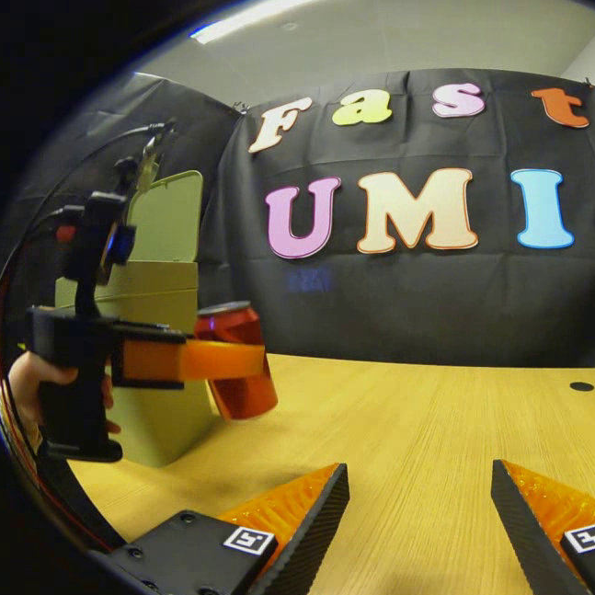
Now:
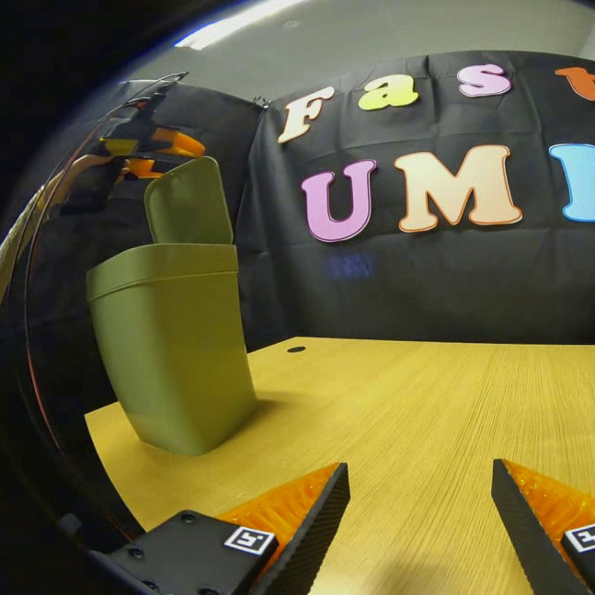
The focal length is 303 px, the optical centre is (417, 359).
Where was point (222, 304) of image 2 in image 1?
[184, 320]
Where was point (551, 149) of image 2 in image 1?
[513, 174]
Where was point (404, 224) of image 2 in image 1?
[362, 245]
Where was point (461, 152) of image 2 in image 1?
[424, 174]
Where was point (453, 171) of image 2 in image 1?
[415, 193]
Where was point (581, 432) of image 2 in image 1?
[524, 451]
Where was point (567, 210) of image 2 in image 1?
[522, 236]
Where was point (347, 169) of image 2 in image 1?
[311, 185]
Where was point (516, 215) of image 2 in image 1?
[472, 240]
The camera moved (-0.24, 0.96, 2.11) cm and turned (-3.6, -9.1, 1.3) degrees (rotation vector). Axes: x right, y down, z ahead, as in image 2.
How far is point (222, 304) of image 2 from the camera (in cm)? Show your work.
In image 1: (184, 320)
Lens distortion: too large to triangulate
Depth ≈ 34.3 cm
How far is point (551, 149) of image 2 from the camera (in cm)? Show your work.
In image 1: (513, 174)
Lens distortion: too large to triangulate
Depth ≈ 58.0 cm
